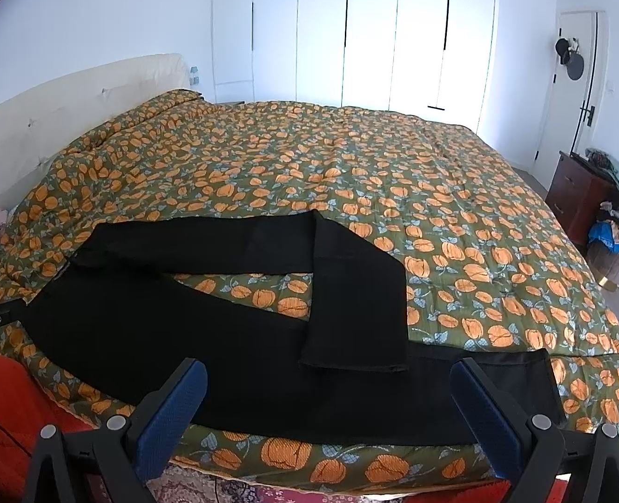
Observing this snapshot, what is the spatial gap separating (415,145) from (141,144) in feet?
3.682

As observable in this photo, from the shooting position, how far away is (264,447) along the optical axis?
0.233 metres

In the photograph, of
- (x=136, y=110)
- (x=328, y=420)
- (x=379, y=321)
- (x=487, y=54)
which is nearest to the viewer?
(x=328, y=420)

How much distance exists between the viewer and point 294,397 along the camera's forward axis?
0.922 ft

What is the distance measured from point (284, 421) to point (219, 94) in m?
2.733

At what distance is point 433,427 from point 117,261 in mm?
547

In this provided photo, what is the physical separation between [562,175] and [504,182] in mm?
1061

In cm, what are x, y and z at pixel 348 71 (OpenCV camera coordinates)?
(29.4, -149.5, 199.0)

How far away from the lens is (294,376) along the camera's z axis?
0.999ft

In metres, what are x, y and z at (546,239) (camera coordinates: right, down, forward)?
(0.575, -0.043, 0.516)

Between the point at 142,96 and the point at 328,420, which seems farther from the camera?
the point at 142,96

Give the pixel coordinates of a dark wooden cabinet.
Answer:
(579, 200)

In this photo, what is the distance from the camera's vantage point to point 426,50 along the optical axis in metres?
1.728

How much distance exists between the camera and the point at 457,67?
1739 mm

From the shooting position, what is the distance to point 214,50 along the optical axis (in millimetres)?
2009

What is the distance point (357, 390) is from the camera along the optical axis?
28.9cm

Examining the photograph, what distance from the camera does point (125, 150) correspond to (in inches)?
34.86

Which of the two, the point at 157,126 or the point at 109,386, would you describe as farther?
the point at 157,126
